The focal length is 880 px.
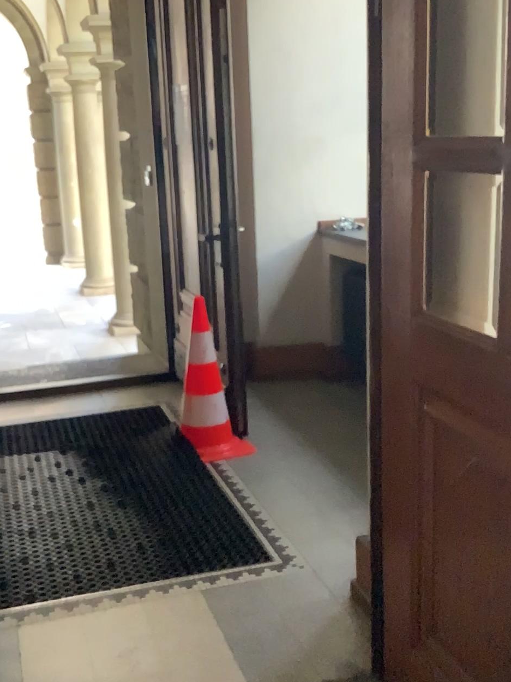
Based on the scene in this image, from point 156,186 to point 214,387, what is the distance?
1258 millimetres

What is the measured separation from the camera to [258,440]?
429cm

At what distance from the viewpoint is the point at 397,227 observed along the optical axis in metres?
2.13

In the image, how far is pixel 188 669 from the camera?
2.47 m

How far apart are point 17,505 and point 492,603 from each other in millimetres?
2340

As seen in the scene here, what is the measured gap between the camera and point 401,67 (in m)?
2.05

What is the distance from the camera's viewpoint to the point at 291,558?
10.2ft

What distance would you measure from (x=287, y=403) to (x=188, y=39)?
77.5 inches

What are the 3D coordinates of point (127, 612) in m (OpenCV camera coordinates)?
(-0.41, 0.87, 2.78)

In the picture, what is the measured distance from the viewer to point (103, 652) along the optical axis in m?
2.56

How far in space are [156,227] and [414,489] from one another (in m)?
3.04

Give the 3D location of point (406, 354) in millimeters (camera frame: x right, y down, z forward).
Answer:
(356, 32, 2092)

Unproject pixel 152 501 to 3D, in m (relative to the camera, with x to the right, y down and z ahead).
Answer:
(-0.43, 0.67, 3.63)

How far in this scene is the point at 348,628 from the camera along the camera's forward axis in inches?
104

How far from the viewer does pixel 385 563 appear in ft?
7.54

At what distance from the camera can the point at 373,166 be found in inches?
83.7
